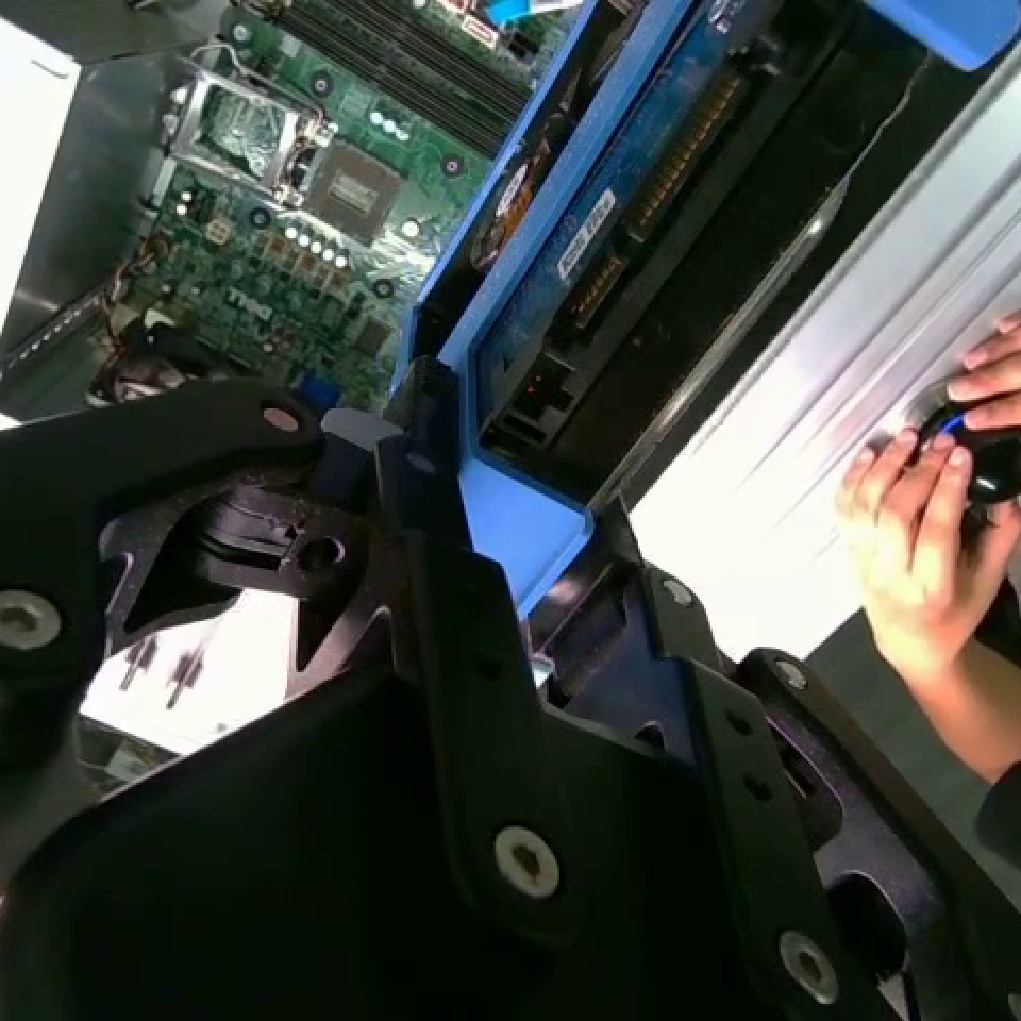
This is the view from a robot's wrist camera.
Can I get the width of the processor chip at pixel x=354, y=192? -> about 41 mm
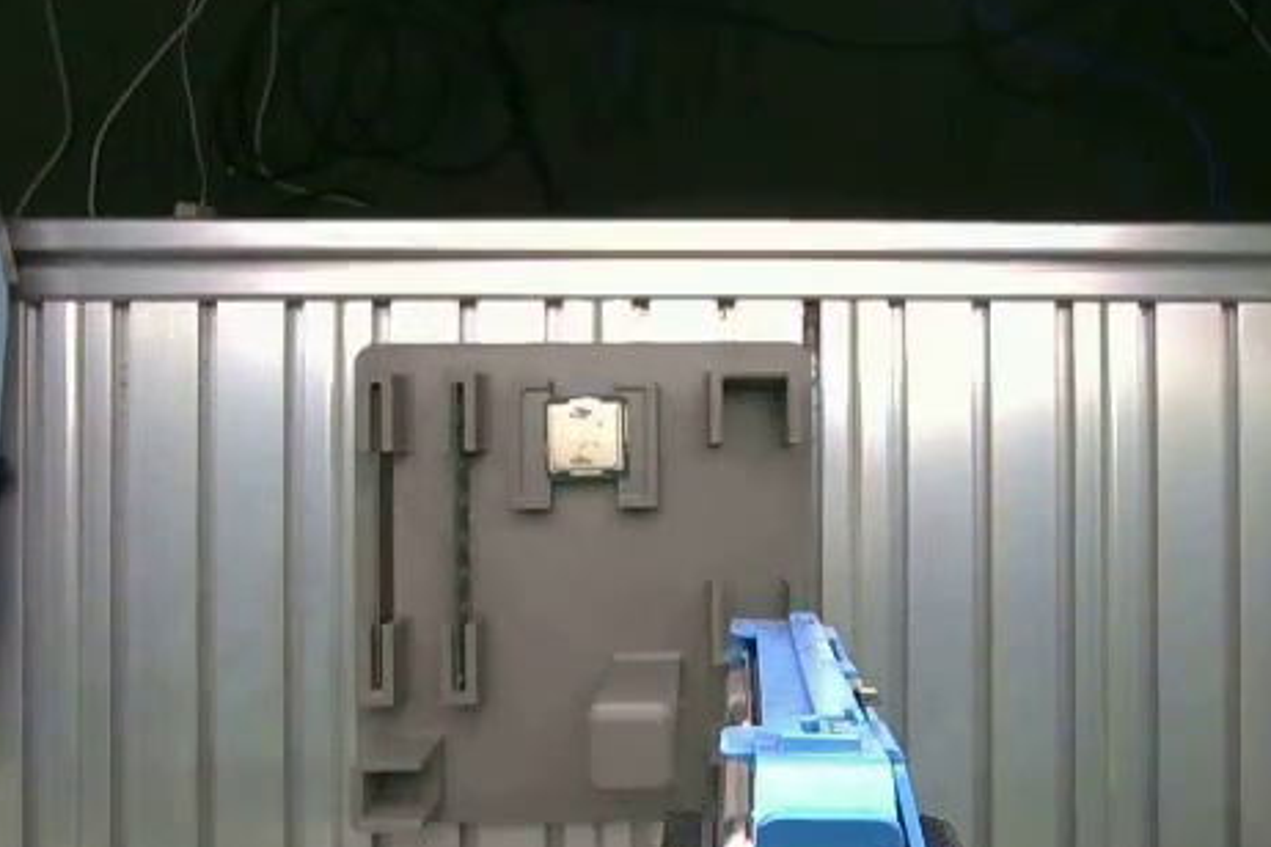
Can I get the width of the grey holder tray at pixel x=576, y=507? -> about 205 mm
